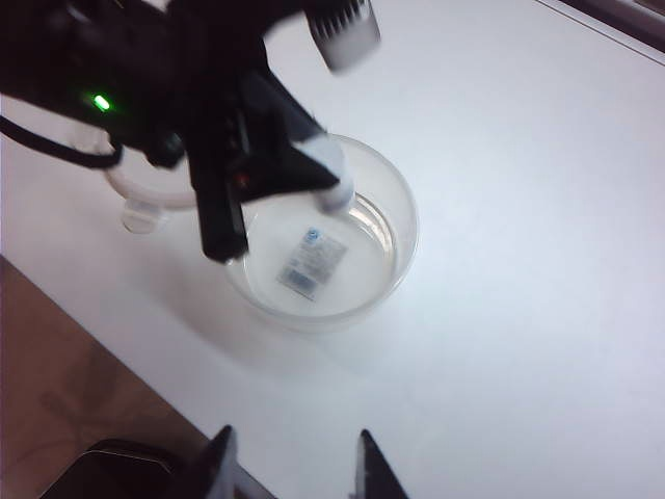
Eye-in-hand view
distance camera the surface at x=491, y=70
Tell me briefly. Measured from the camera, the surface at x=491, y=70 is 49.1 centimetres away.
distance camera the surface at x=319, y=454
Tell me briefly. Measured from the camera, the surface at x=319, y=454 is 36.5 centimetres away.
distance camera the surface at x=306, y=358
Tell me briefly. Measured from the camera, the surface at x=306, y=358 is 39.2 centimetres away.
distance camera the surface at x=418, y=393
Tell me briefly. Measured from the camera, the surface at x=418, y=393 is 38.0 centimetres away.
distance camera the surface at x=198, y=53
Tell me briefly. Measured from the camera, the surface at x=198, y=53 is 20.4 centimetres away.
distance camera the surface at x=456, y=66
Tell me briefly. Measured from the camera, the surface at x=456, y=66 is 49.4 centimetres away.
